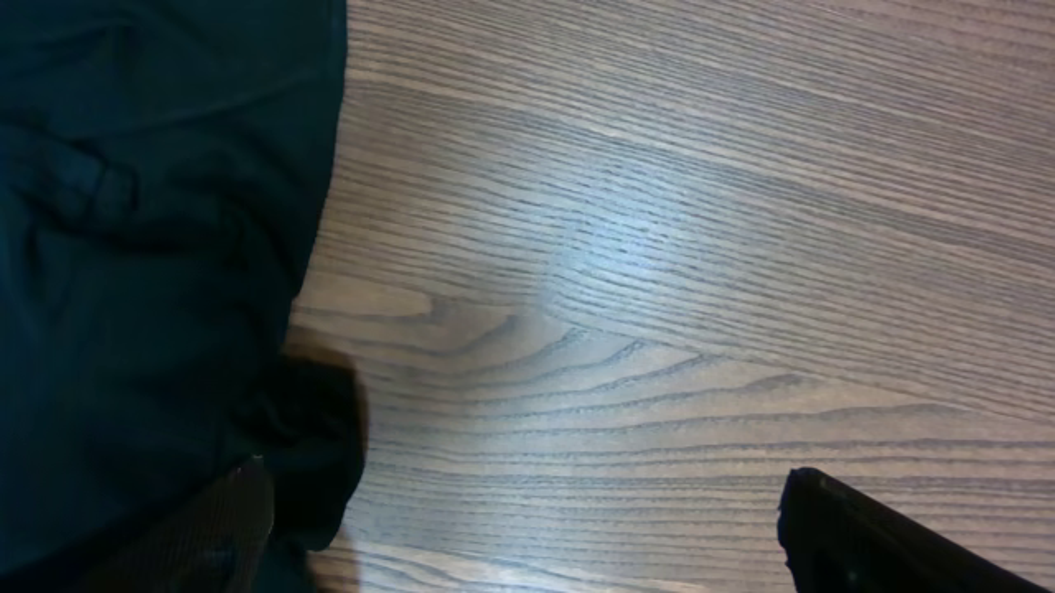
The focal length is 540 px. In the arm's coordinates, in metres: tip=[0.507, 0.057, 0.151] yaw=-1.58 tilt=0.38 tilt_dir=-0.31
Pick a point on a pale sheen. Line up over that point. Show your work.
Pale sheen: pixel (618, 262)
Going straight down, the gripper lands at: (488, 338)
Offset right in the picture: about 0.062 m
Offset up in the picture: about 0.036 m
Picture right, in the arm's axes = (cos(yaw), sin(yaw)) = (cos(-1.58), sin(-1.58)) = (-0.009, -1.000)
Picture up, in the arm's axes = (-sin(yaw), cos(yaw)) = (1.000, -0.009)
Move = offset right * picture right + offset up * picture up = 0.062 * (-0.009, -1.000) + 0.036 * (1.000, -0.009) = (0.035, -0.062) m
Target = tip + move = (0.507, 0.057) + (0.035, -0.062) = (0.542, -0.005) m
Distance to move = sqrt(0.035^2 + (-0.062)^2) = 0.071 m
Lined up before moving (within 0.02 m)? 0.071 >= 0.02, so no
